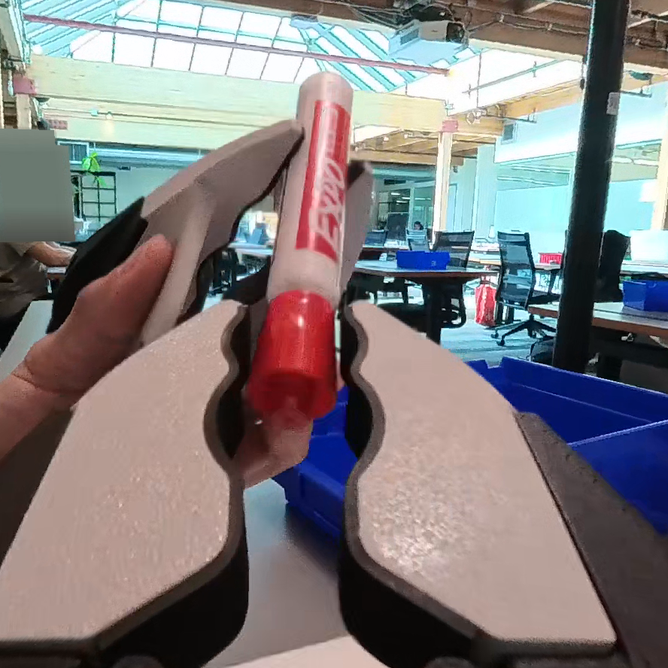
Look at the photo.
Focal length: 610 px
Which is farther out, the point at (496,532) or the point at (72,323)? point at (72,323)
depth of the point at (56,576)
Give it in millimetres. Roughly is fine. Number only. 67
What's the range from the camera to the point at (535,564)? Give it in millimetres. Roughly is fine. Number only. 72
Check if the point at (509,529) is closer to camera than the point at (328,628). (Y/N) Y
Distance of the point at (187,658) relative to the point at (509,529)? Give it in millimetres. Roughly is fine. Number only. 42
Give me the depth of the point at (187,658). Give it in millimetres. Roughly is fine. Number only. 71
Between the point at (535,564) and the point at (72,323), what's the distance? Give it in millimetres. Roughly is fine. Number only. 153
